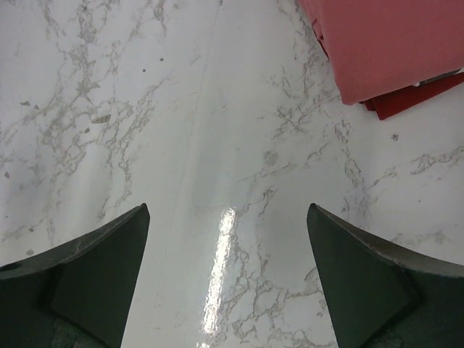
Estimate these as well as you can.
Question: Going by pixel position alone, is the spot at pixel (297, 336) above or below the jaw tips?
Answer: below

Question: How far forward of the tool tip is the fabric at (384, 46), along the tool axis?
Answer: 84 mm

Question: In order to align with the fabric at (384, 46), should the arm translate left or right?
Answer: right

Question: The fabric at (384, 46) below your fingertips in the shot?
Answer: no

